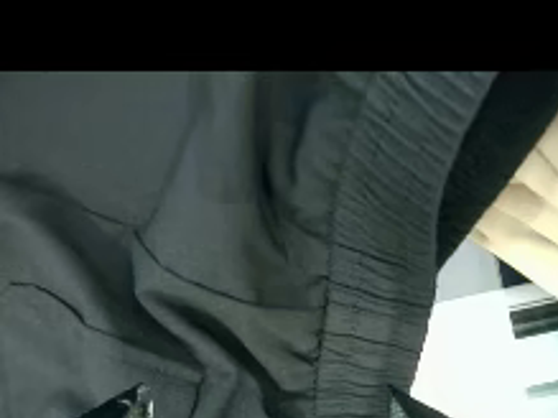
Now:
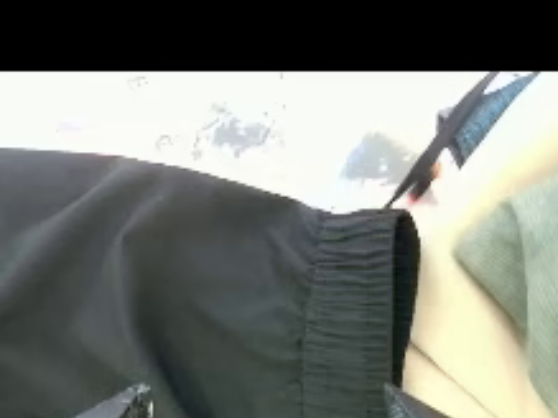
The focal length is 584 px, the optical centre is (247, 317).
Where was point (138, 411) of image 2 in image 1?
on the gripper
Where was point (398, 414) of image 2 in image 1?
on the gripper
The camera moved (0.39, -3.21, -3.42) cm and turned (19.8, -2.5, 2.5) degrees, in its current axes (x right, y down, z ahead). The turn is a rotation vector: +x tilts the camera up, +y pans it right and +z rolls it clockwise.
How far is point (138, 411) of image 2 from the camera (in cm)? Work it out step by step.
In image 1: it moves with the camera, so can't triangulate
Estimated depth: about 18.3 cm
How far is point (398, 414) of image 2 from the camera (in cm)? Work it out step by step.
In image 1: it moves with the camera, so can't triangulate
Estimated depth: about 18.1 cm
